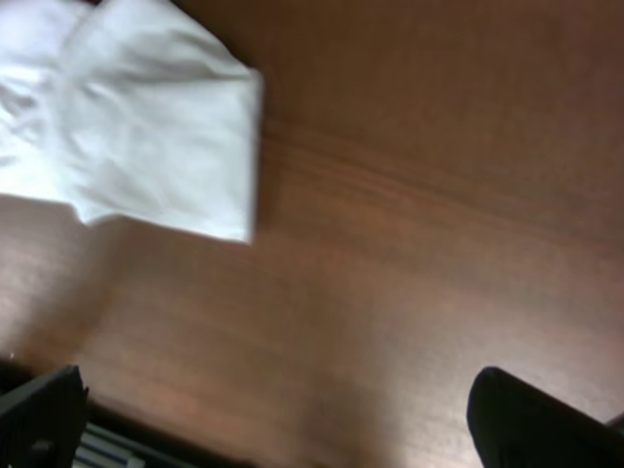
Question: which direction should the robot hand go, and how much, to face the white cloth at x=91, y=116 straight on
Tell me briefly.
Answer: 18 centimetres left and 1 centimetre up, roughly.

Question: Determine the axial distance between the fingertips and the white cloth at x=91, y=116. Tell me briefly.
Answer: Approx. 34 centimetres.

